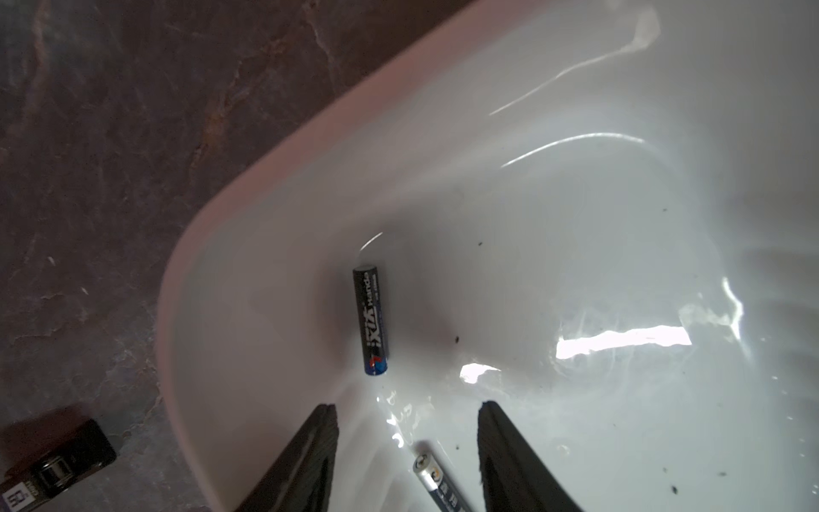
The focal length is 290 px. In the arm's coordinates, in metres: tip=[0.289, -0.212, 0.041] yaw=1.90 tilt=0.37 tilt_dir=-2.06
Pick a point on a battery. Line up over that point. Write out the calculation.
Battery: at (365, 274)
Where the gripper would land: (423, 368)
Error right in the picture: about -0.022 m
Error up in the picture: about 0.039 m
Picture right, in the arm's axes = (cos(yaw), sin(yaw)) = (cos(1.90), sin(1.90)) = (-0.323, 0.946)
Picture up, in the arm's axes = (-sin(yaw), cos(yaw)) = (-0.946, -0.323)
Move = error right * picture right + error up * picture up = -0.022 * (-0.323, 0.946) + 0.039 * (-0.946, -0.323) = (-0.030, -0.033) m
Target = tip + move = (0.289, -0.212) + (-0.030, -0.033) = (0.259, -0.245) m
Length of the move = sqrt((-0.030)^2 + (-0.033)^2) = 0.045 m
Lined up before the move (within 0.02 m)? 0.045 >= 0.02, so no
